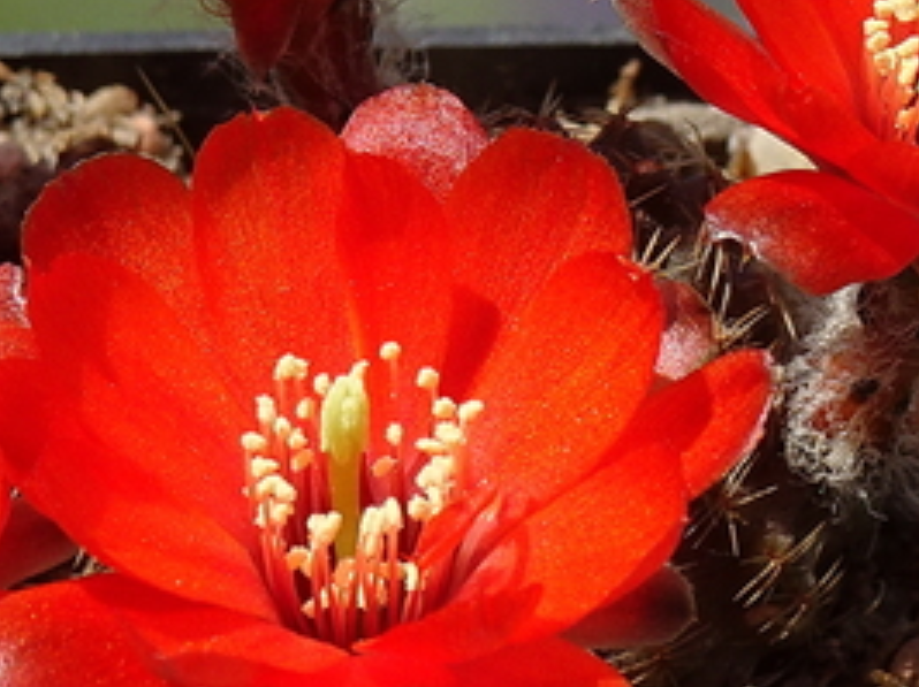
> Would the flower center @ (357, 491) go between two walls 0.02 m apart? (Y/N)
Y
